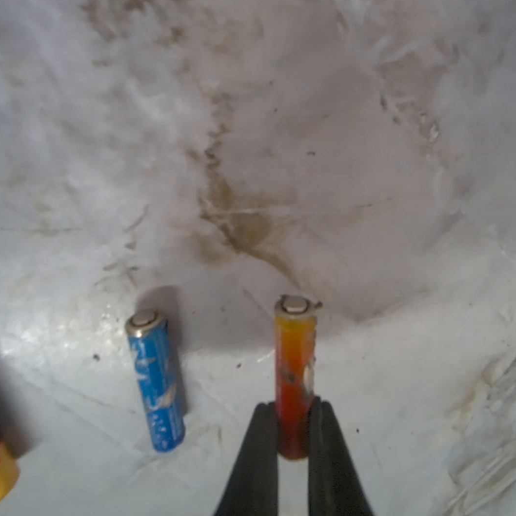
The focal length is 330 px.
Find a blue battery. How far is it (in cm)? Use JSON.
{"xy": [147, 327], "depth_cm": 8.9}
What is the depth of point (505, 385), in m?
0.15
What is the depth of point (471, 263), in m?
0.12
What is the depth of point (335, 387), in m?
0.12
